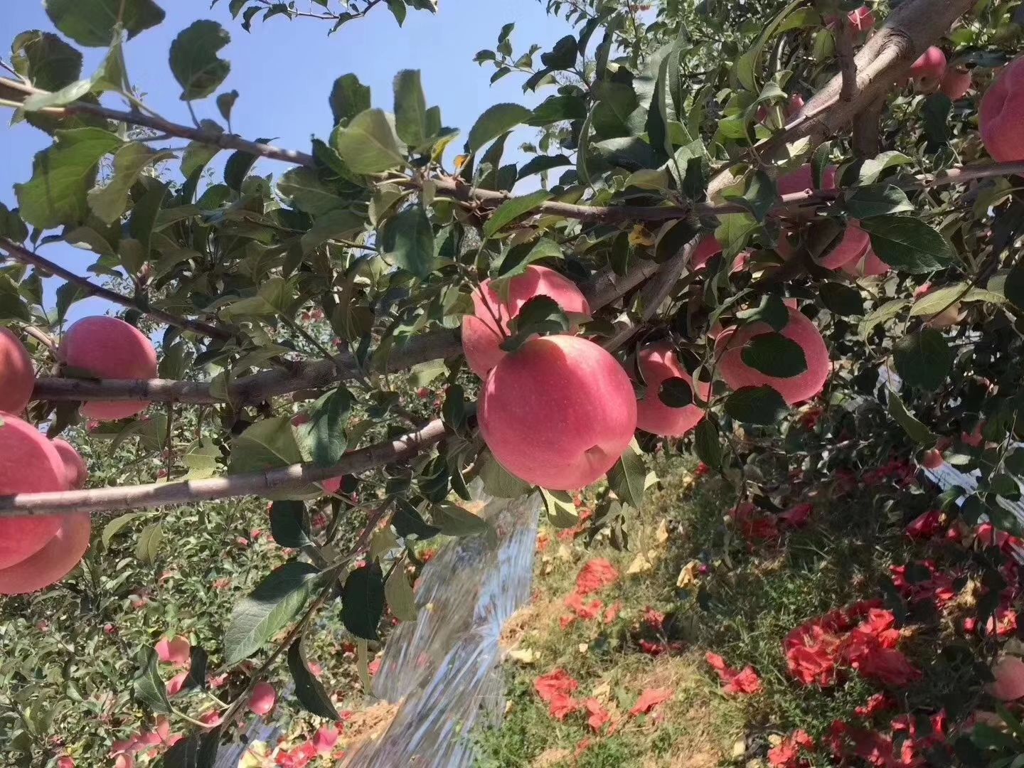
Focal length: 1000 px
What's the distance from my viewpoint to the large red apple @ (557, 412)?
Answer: 59.8cm
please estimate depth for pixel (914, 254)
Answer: 60.5cm
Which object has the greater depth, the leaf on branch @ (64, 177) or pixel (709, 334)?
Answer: Pixel (709, 334)
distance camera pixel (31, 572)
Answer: 64.7cm
